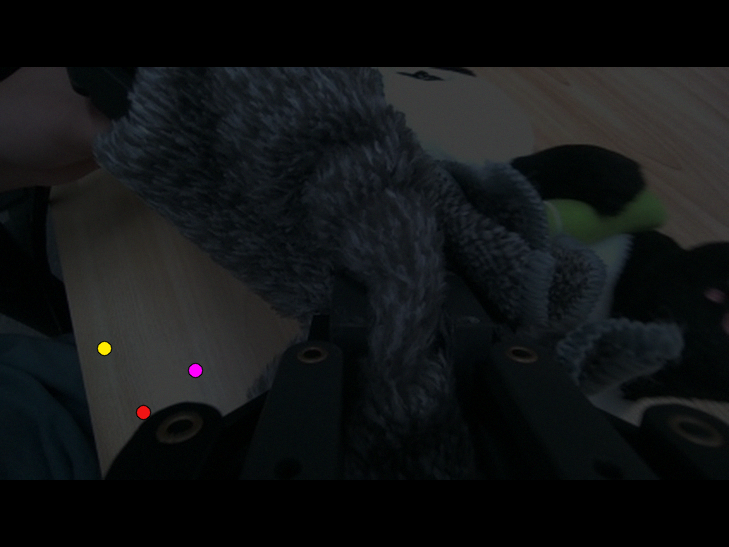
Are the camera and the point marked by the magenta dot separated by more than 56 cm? nope
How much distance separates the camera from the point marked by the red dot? 23.9 cm
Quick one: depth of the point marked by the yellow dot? 26.2 cm
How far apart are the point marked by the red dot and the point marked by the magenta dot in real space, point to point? 4.1 cm
